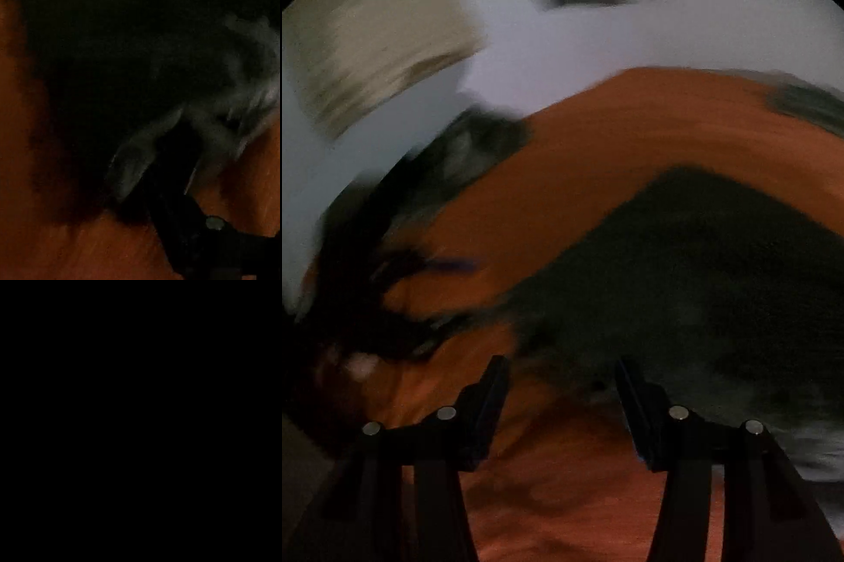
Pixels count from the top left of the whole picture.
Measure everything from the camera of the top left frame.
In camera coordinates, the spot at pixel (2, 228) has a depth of 15.7 centimeters.
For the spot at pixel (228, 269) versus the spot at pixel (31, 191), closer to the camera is the spot at pixel (228, 269).
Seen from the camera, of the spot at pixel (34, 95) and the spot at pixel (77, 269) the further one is the spot at pixel (34, 95).
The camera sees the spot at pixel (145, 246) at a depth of 17.6 centimeters.
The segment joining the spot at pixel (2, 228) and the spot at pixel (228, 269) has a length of 14.4 centimeters.
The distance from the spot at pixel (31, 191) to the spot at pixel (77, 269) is 6.1 centimeters.
